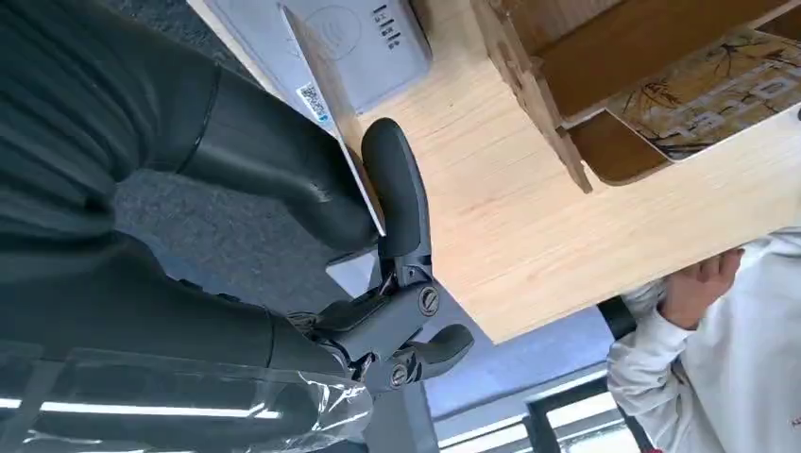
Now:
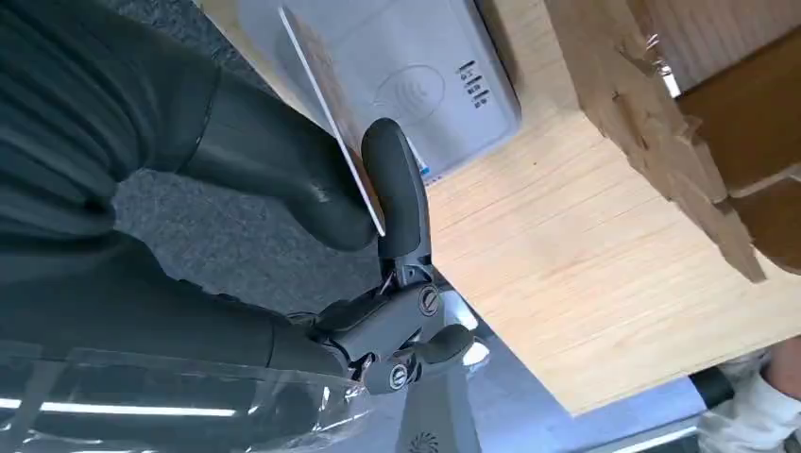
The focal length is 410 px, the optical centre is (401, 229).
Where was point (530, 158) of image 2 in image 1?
[446, 100]
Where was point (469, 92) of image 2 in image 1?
[383, 34]
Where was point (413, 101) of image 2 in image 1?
[333, 39]
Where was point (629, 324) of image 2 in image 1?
[540, 258]
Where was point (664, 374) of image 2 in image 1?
[572, 304]
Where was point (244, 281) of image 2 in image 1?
[190, 231]
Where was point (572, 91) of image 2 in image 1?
[481, 40]
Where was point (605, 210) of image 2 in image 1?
[514, 152]
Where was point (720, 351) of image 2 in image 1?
[617, 284]
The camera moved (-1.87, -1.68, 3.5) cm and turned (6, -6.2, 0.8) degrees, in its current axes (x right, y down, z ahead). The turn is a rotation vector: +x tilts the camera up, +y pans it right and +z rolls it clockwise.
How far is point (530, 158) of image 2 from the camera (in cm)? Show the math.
Match in image 1: (446, 100)
Lens distortion: small
With the camera's turn undone = (446, 100) rotated by (-6, 6.2, -0.8) degrees = (488, 143)
Disparity in x = 488 - 530 = -42 px
Pixels from centre = 488 - 401 = 87 px
Depth = (focal length * move right - pixels from centre * move ahead) / disparity = (410 * (-1.87) - 87 * 3.5) / (-42) = (-766.7 - 304.5) / (-42) = -1071.2 / (-42) = 25.5 cm
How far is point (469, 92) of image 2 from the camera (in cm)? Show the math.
Match in image 1: (383, 34)
Lens distortion: small
With the camera's turn undone = (383, 34) rotated by (-6, 6.2, -0.8) degrees = (425, 84)
Disparity in x = 425 - 469 = -44 px
Pixels from centre = 425 - 401 = 24 px
Depth = (focal length * move right - pixels from centre * move ahead) / disparity = (410 * (-1.87) - 24 * 3.5) / (-44) = (-766.7 - 84) / (-44) = -850.7 / (-44) = 19.3 cm
